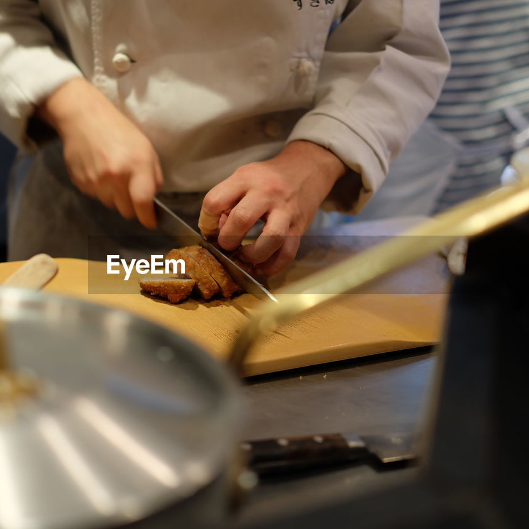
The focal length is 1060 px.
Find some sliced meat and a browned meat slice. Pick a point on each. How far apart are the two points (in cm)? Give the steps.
Sliced meat: at (213, 270), depth: about 117.2 cm
Browned meat slice: at (168, 288), depth: about 116.2 cm
Offset in the image plane: about 5.3 cm
Depth offset = 117.2 - 116.2 = 1.0 cm
Total distance = sqrt(offset in the image plane^2 + depth offset^2) = sqrt(5.3^2 + 1.0^2) = 5.4 cm
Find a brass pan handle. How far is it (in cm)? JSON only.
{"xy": [400, 253], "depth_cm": 66.0}
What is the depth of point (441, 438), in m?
0.658
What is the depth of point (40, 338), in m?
0.648
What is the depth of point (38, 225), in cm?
142.6
